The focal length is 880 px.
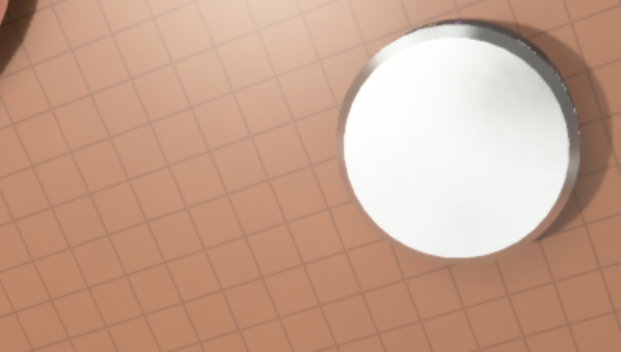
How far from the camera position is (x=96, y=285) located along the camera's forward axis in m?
0.385

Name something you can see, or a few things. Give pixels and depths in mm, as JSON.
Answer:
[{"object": "can", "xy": [458, 142], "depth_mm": 297}]

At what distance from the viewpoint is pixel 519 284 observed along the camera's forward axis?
340 mm

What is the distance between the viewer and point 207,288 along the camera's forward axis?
0.373 meters

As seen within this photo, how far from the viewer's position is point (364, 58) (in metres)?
0.333

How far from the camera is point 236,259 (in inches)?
14.43

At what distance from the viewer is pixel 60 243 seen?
0.384 metres
